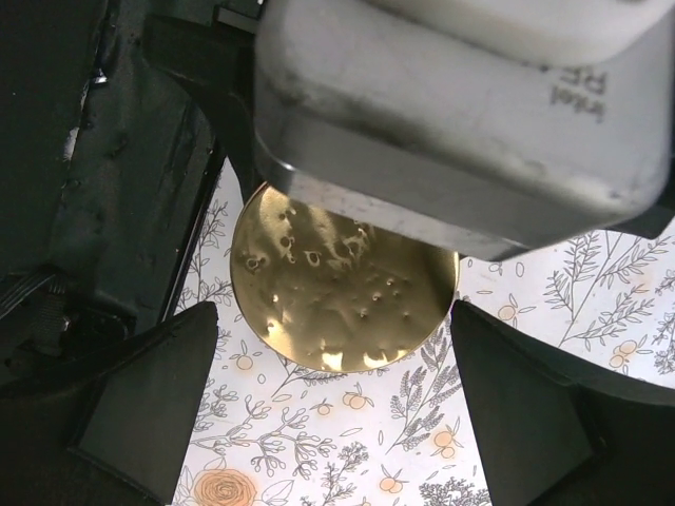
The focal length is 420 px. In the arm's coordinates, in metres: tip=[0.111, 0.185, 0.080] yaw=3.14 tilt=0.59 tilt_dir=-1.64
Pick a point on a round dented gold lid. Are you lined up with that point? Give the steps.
Round dented gold lid: at (343, 294)
Where the gripper would land: (333, 307)
Offset right in the image ≈ 0.003 m
Offset up in the image ≈ 0.005 m
Image right, in the arm's axes = (cos(yaw), sin(yaw)) = (cos(3.14), sin(3.14)) = (-1.000, 0.002)
Image up, in the arm's axes = (-sin(yaw), cos(yaw)) = (-0.002, -1.000)
Move = offset right × image right + offset up × image up = 0.003 × (-1.000, 0.002) + 0.005 × (-0.002, -1.000) = (-0.003, -0.005) m
Target = tip + move = (0.111, 0.185) + (-0.003, -0.005) = (0.108, 0.180) m
Length of the move = √((-0.003)² + (-0.005)²) = 0.006 m
Lined up (within 0.02 m)? 0.006 < 0.02, so yes
